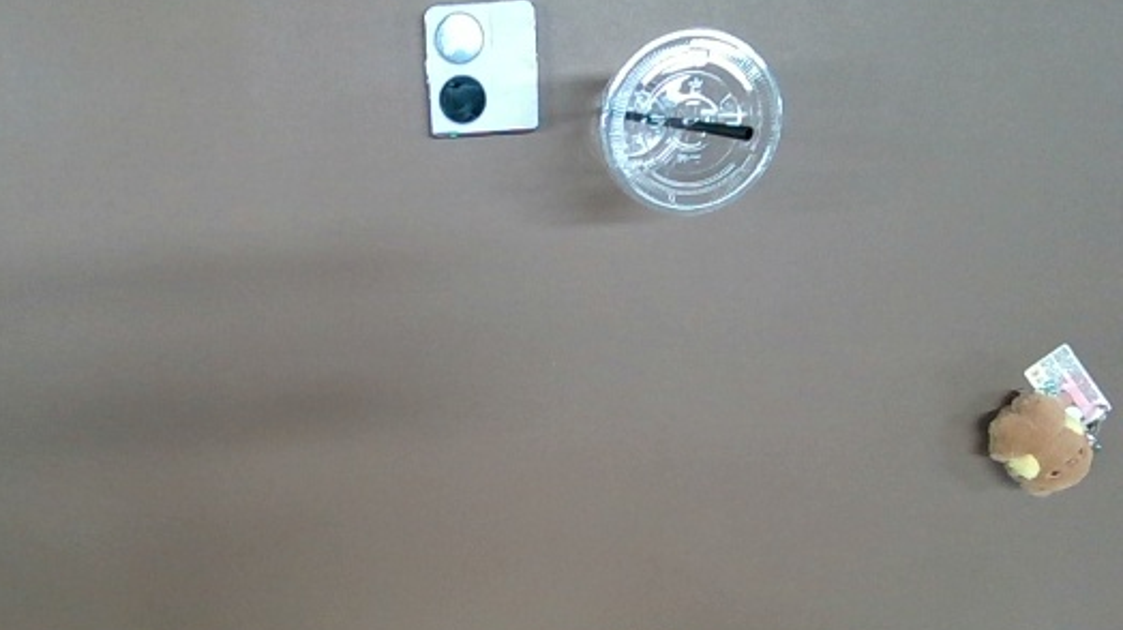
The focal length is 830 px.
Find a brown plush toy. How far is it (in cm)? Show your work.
Pixel: (1040, 444)
Opposite edges: (1004, 407), (1078, 481)
Size in pixels = sqrt((1078 - 1004)^2 + (481 - 407)^2) = 105 px
Actual size: about 7.5 cm
Depth = focal length * actual size / size in pixels = 830 * 7.5 / 105 = 59.3 cm
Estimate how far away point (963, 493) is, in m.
0.648
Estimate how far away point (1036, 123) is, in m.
0.573
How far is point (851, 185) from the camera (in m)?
0.586
